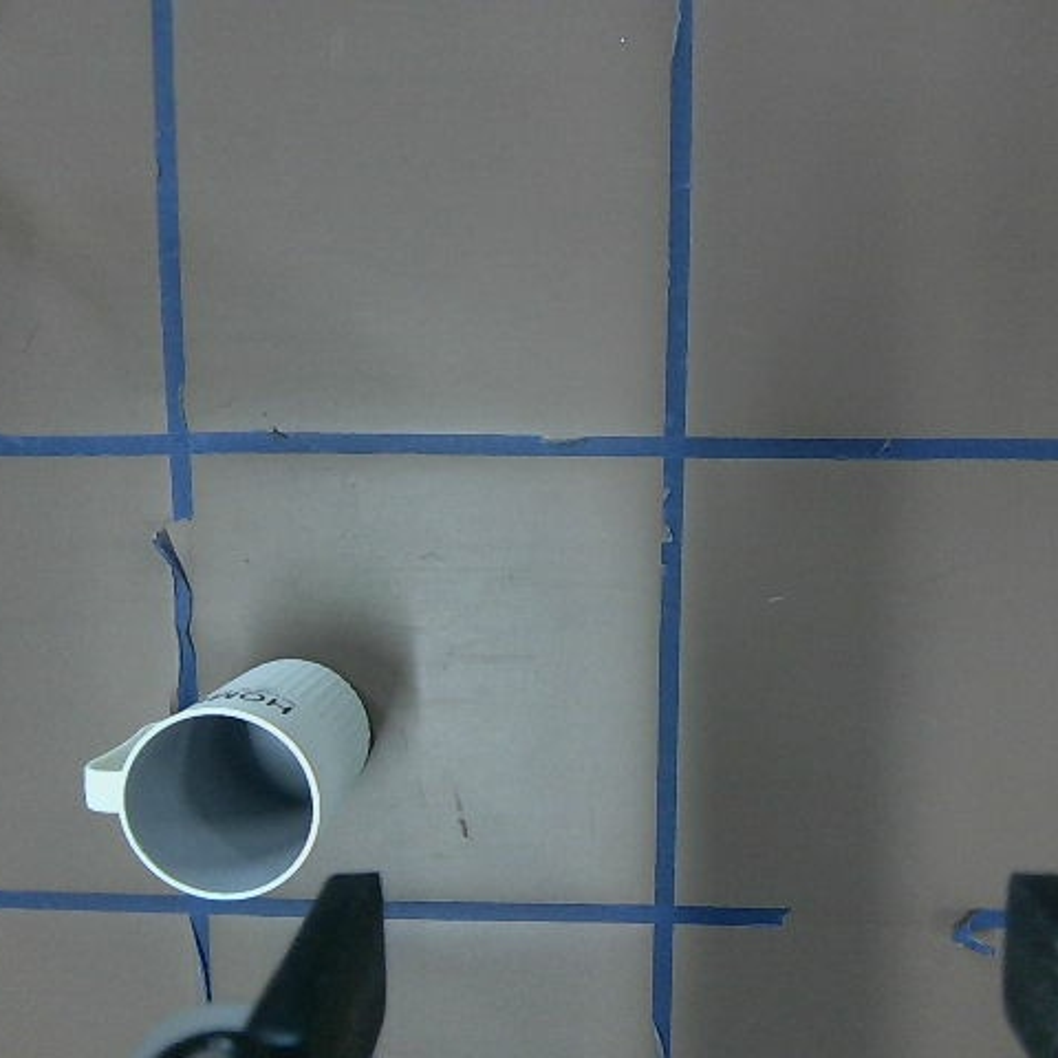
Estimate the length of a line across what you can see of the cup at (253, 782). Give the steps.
Real span ~ 11.6 cm
Opposite edges: (132, 848), (367, 722)
Span in the image = sqrt((367 - 132)**2 + (848 - 722)**2) = 267 px
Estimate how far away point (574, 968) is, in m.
0.53
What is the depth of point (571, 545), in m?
0.50
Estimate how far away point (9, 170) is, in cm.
48.7
